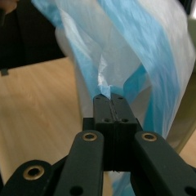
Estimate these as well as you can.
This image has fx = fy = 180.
Need to know the nearer one: the spot at (117, 84) or the spot at (60, 149). Answer: spot at (117, 84)
The spot at (24, 110) or the spot at (6, 159): which one is nearer the camera? Answer: spot at (6, 159)
Work out how far the spot at (6, 159) is from the spot at (60, 149). (in millimetres) Answer: 86
Is the spot at (55, 159) more in the foreground than the spot at (73, 103)? Return a boolean. Answer: true
Camera-to-spot at (51, 144) range? (in millimetres) Answer: 307
I want to know how far the spot at (117, 84) is from the spot at (73, 103). (in millimetres) Answer: 293
